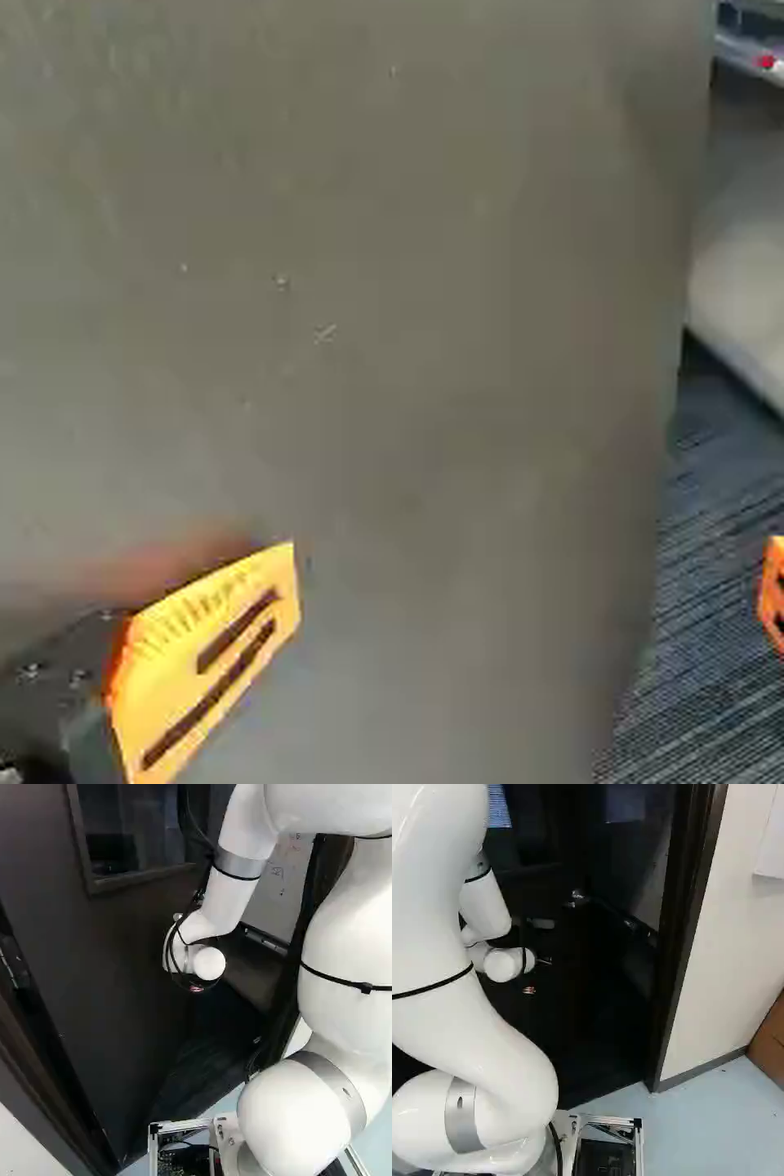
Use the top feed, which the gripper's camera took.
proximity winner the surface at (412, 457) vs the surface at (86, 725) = The surface at (86, 725)
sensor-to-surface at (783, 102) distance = 101.3 cm
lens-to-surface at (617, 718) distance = 85.2 cm
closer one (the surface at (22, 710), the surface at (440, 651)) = The surface at (22, 710)
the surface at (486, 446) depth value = 27.5 cm
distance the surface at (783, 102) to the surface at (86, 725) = 128.5 cm
